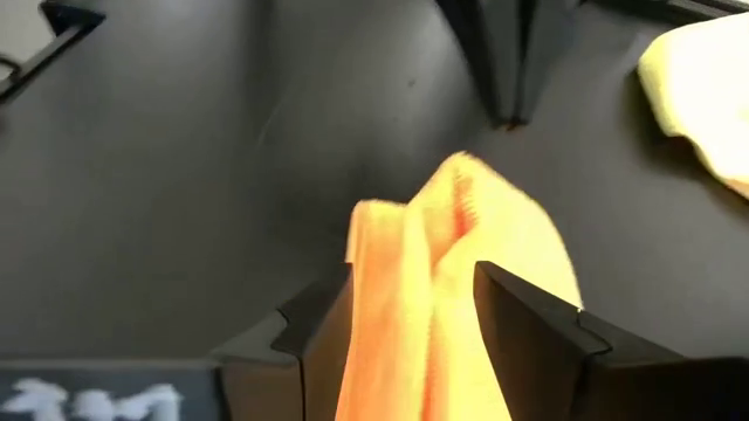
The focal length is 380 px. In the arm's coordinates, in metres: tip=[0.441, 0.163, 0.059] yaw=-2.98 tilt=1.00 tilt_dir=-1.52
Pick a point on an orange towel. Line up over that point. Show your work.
Orange towel: pixel (419, 373)
Going straight down, the gripper lands at: (385, 325)
Gap right in the picture: about 0.012 m
Gap up in the picture: about -0.017 m
Picture right, in the arm's axes = (cos(yaw), sin(yaw)) = (cos(-2.98), sin(-2.98)) = (-0.987, -0.161)
Picture up, in the arm's axes = (-sin(yaw), cos(yaw)) = (0.161, -0.987)
Move = gap right * picture right + gap up * picture up = 0.012 * (-0.987, -0.161) + (-0.017) * (0.161, -0.987) = (-0.015, 0.015) m
New position = tip + move = (0.441, 0.163) + (-0.015, 0.015) = (0.426, 0.178) m
Distance to move = sqrt((-0.015)^2 + 0.015^2) = 0.021 m
Lined up before the move (within 0.02 m)? 0.021 >= 0.02, so no
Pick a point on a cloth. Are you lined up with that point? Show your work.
Cloth: pixel (693, 68)
Going straight down, the gripper lands at: (385, 325)
Gap right in the picture: about 0.256 m
Gap up in the picture: about 0.227 m
Picture right, in the arm's axes = (cos(yaw), sin(yaw)) = (cos(-2.98), sin(-2.98)) = (-0.987, -0.161)
Picture up, in the arm's axes = (-sin(yaw), cos(yaw)) = (0.161, -0.987)
Move = gap right * picture right + gap up * picture up = 0.256 * (-0.987, -0.161) + 0.227 * (0.161, -0.987) = (-0.216, -0.265) m
New position = tip + move = (0.441, 0.163) + (-0.216, -0.265) = (0.225, -0.102) m
Distance to move = sqrt((-0.216)^2 + (-0.265)^2) = 0.342 m
Lined up (within 0.02 m)? 0.342 >= 0.02, so no
